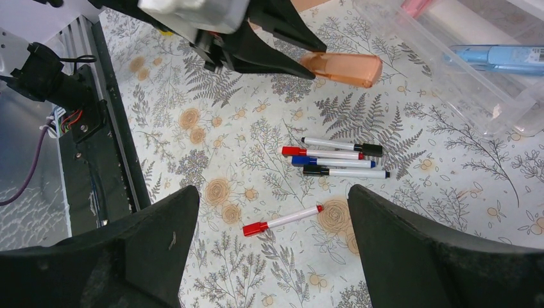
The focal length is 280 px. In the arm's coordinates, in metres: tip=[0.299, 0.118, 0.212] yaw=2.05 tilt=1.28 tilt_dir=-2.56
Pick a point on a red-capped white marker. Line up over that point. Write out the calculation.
Red-capped white marker: pixel (255, 228)
Spot straight below the gripper: (332, 235)
Gap right in the picture ≈ -0.094 m
Gap up in the picture ≈ 0.012 m
Picture right, in the arm's axes = (cos(yaw), sin(yaw)) = (cos(2.05), sin(2.05)) = (-0.461, 0.887)
Picture up, in the arm's axes = (-sin(yaw), cos(yaw)) = (-0.887, -0.461)
Move = gap right * picture right + gap up * picture up = -0.094 * (-0.461, 0.887) + 0.012 * (-0.887, -0.461) = (0.033, -0.089) m
New position = tip + move = (0.299, 0.118) + (0.033, -0.089) = (0.332, 0.029) m
Distance to move = sqrt(0.033^2 + (-0.089)^2) = 0.095 m
Lined up already (within 0.02 m)? 0.095 >= 0.02, so no
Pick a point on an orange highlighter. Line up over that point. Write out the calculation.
Orange highlighter: pixel (354, 70)
Spot straight below the gripper: (332, 235)
Gap right in the picture ≈ 0.051 m
Gap up in the picture ≈ 0.117 m
Picture right, in the arm's axes = (cos(yaw), sin(yaw)) = (cos(2.05), sin(2.05)) = (-0.461, 0.887)
Picture up, in the arm's axes = (-sin(yaw), cos(yaw)) = (-0.887, -0.461)
Move = gap right * picture right + gap up * picture up = 0.051 * (-0.461, 0.887) + 0.117 * (-0.887, -0.461) = (-0.127, -0.009) m
New position = tip + move = (0.299, 0.118) + (-0.127, -0.009) = (0.172, 0.109) m
Distance to move = sqrt((-0.127)^2 + (-0.009)^2) = 0.127 m
Lined up already (within 0.02 m)? 0.127 >= 0.02, so no
